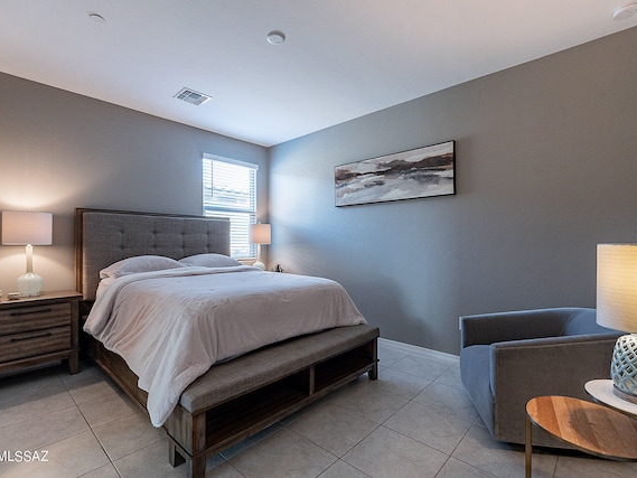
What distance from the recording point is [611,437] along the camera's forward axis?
1210mm

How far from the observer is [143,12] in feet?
6.44

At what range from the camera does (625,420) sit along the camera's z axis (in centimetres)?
132

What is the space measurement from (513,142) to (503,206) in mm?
546

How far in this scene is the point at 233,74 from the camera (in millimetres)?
2719

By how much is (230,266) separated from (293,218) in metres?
1.33

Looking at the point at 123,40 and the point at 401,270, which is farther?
the point at 401,270

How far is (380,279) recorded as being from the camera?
3544 millimetres

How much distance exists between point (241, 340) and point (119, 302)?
1.19 metres

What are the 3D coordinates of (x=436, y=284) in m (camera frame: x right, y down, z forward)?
(1.17, 0.46, 3.11)

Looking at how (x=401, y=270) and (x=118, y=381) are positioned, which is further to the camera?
(x=401, y=270)

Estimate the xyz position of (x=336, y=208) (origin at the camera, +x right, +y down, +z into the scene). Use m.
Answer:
(0.22, -0.39, 3.93)

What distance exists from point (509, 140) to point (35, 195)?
4298 mm

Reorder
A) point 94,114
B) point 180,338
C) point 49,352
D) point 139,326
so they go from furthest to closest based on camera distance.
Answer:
1. point 94,114
2. point 49,352
3. point 139,326
4. point 180,338

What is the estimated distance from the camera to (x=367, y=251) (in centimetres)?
365

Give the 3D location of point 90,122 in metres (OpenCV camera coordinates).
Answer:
(-2.36, -1.20, 3.10)

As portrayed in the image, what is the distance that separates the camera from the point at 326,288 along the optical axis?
99.9 inches

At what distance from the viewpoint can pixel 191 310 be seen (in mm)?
1725

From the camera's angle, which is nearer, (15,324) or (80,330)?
(15,324)

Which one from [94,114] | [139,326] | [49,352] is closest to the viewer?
[139,326]

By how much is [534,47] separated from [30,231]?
14.0 feet

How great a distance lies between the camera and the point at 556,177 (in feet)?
8.17

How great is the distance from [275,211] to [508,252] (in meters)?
3.10
